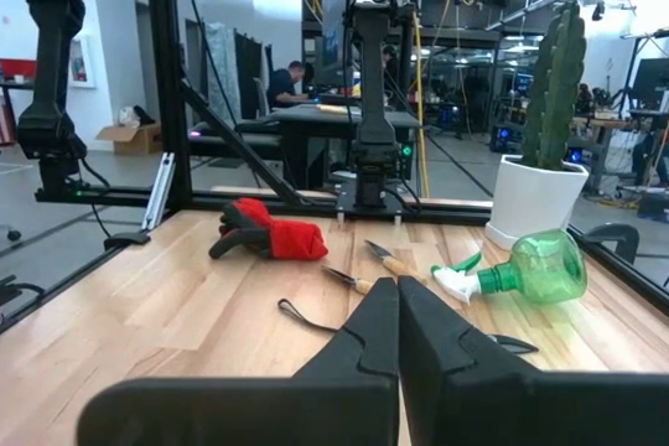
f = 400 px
[request] How far do the arm's fingertips sit from the green bottle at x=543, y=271? I need it in cm.
[reply] 40.9 centimeters
